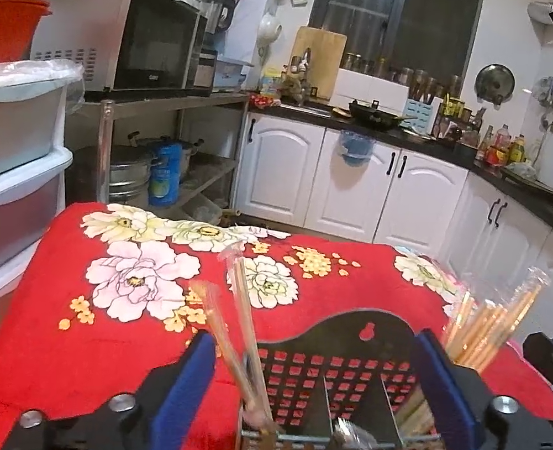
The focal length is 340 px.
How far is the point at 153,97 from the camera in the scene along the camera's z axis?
848 millimetres

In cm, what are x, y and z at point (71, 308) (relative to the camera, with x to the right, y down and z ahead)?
(-26.6, 9.9, 37.1)

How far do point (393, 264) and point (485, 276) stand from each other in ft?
3.182

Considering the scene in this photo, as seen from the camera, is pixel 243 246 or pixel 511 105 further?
pixel 511 105

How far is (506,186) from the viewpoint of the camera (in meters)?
1.244

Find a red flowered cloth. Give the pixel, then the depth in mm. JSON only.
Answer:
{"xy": [53, 370], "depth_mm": 283}

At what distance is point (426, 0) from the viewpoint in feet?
6.168

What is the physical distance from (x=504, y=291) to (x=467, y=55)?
1714 millimetres

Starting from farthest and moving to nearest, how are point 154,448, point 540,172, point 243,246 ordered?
1. point 540,172
2. point 243,246
3. point 154,448

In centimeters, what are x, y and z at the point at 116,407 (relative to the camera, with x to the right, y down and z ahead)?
(-4.2, 4.5, 7.0)

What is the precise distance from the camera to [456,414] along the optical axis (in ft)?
0.219

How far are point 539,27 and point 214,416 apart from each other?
9.475 feet

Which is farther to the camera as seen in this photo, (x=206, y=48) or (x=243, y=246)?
(x=206, y=48)

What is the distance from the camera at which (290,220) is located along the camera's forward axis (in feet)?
6.372

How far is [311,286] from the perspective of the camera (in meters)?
0.514

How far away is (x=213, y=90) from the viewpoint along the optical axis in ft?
4.585

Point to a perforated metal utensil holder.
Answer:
(341, 430)

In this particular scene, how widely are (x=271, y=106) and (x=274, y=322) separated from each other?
1484 mm

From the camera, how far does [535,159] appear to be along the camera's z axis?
5.458 ft
